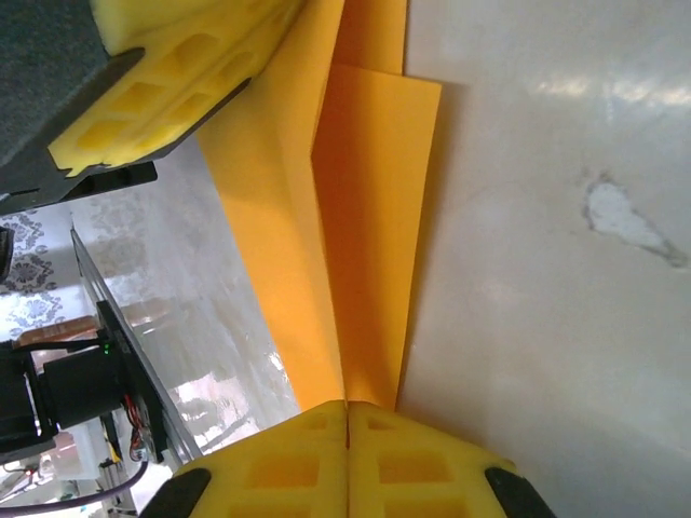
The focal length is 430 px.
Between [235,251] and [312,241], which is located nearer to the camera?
[312,241]

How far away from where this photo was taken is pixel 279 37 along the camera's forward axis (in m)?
0.085

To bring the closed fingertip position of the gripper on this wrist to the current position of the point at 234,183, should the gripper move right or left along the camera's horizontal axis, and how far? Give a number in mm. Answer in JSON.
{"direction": "left", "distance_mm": 33}

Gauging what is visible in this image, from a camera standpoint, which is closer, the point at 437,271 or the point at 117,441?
the point at 437,271

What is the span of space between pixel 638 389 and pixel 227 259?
0.125m

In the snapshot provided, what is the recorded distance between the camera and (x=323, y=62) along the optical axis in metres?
0.079

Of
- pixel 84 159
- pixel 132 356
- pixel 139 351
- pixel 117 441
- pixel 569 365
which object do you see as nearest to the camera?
pixel 569 365

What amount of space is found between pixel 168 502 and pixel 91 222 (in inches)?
17.06

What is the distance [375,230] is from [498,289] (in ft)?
0.085

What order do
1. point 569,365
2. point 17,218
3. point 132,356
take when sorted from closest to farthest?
point 569,365 → point 132,356 → point 17,218

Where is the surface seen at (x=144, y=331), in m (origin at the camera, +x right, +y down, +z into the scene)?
(-0.150, 0.051, 0.315)

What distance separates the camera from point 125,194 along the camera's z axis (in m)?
0.261

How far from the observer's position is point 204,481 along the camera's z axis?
0.061m

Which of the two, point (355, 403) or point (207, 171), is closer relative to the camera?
point (355, 403)

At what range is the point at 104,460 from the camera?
0.788 meters

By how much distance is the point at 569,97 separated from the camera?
5.0 cm

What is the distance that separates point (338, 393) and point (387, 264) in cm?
4.0

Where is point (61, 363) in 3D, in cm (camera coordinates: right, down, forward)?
(-25.2, 8.8, 37.2)

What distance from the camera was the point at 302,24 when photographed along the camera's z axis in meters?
0.080

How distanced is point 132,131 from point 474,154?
0.209ft

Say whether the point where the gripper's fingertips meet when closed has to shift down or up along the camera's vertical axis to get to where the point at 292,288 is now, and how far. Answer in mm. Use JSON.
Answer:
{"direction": "up", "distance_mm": 29}

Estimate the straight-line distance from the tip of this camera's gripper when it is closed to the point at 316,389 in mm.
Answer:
21

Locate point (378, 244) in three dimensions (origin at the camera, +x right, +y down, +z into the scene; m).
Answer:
(0.006, -0.004, 0.080)

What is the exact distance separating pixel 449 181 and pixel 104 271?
43.6 centimetres

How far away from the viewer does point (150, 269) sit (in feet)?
0.821

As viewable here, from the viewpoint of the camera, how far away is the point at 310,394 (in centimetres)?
11.6

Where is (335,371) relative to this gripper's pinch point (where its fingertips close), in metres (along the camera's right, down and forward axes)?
(-0.003, -0.009, 0.009)
